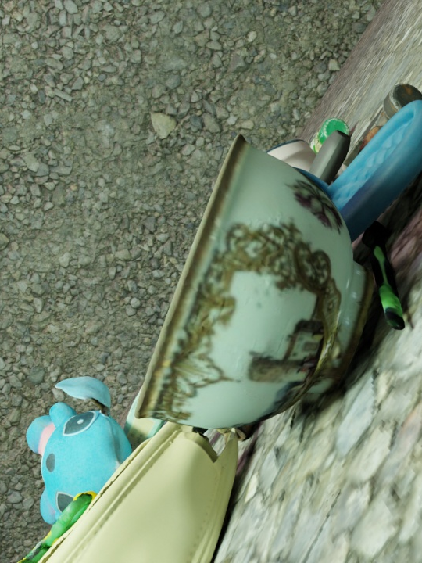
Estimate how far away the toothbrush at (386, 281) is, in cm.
41.1
